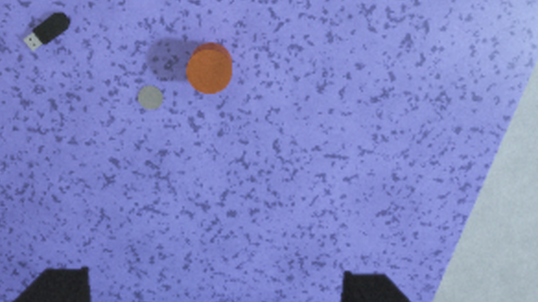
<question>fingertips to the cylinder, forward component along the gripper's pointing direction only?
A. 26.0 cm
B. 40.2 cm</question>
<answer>A</answer>
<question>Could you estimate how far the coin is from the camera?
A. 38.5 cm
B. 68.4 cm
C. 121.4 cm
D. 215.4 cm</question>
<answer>A</answer>
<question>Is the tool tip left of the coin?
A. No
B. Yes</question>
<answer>A</answer>
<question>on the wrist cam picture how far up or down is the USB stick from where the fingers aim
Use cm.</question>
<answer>1.9 cm up</answer>
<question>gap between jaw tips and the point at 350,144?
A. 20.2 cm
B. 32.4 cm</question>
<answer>B</answer>
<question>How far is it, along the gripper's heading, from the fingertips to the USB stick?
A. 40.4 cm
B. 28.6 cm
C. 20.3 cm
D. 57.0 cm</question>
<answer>B</answer>
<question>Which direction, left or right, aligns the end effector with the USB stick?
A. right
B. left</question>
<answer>B</answer>
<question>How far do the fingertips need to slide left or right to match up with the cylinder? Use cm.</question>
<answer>0.9 cm left</answer>
